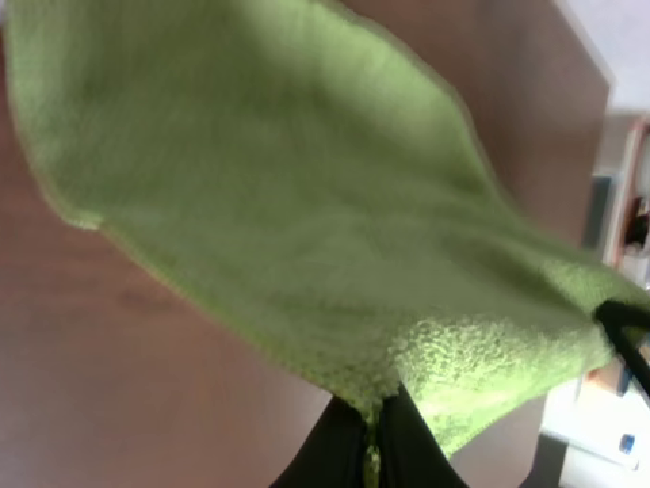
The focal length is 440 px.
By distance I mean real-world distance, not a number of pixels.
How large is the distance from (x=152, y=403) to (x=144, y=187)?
11.8 cm

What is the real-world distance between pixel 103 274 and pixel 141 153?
5.9 cm

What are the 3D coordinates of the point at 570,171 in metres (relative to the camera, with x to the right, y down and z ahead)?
(0.414, -0.123, 0.702)

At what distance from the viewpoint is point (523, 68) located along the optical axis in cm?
49.1

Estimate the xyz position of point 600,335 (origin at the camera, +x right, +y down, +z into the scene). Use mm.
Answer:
(162, 54, 243)

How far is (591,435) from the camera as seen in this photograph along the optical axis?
3.057 meters

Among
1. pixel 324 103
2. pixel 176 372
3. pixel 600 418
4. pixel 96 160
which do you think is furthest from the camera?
pixel 600 418

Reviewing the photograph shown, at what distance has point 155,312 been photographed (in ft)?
0.771

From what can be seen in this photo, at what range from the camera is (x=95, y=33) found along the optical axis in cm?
18.9

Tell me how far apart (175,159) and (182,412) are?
14.4cm

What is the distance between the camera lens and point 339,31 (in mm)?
275

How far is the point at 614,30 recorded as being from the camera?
0.619 m

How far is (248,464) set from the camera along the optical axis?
305 mm

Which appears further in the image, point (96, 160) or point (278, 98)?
point (278, 98)

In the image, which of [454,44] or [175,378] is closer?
[175,378]

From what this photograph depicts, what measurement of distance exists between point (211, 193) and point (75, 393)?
113 mm

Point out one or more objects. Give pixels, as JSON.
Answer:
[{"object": "cloth", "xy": [297, 232]}]

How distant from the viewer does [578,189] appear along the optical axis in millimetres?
763
